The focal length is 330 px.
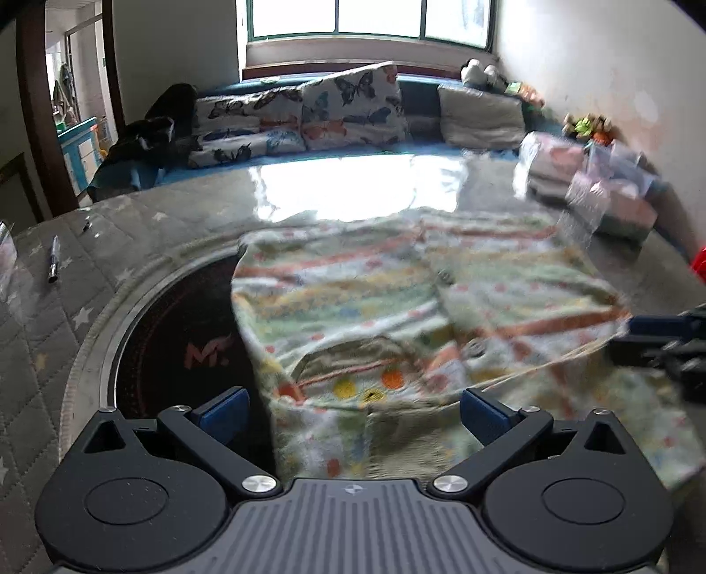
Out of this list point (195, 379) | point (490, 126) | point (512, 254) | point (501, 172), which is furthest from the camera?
point (490, 126)

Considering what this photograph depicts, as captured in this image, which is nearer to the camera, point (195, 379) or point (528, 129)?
point (195, 379)

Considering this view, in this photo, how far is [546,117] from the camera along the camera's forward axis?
1647 mm

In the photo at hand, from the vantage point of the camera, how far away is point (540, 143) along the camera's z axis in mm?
453

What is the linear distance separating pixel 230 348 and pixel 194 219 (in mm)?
202

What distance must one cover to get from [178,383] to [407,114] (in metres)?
1.935

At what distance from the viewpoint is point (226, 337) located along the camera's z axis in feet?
0.697

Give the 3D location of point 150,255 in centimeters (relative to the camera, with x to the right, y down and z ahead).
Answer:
(-20.5, -5.5, 27.9)

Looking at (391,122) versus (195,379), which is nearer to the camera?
(195,379)

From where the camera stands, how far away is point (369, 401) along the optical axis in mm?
176

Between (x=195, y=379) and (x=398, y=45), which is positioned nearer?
(x=195, y=379)

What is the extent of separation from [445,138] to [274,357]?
1.860 metres

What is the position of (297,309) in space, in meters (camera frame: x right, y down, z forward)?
(-0.041, 0.000, 0.229)

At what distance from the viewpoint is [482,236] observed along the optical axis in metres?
0.298

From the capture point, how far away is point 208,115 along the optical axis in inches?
54.00

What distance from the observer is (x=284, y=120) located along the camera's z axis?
57.68 inches

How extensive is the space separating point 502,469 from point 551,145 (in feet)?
1.924

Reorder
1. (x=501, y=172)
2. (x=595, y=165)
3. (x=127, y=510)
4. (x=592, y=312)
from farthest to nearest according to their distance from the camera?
(x=595, y=165), (x=501, y=172), (x=592, y=312), (x=127, y=510)

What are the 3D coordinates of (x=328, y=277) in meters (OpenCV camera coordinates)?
(-0.021, -0.026, 0.254)

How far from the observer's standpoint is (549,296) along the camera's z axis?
0.236 meters

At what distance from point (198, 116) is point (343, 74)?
79.7 centimetres

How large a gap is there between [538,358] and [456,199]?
0.790ft

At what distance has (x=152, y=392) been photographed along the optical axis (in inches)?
6.98
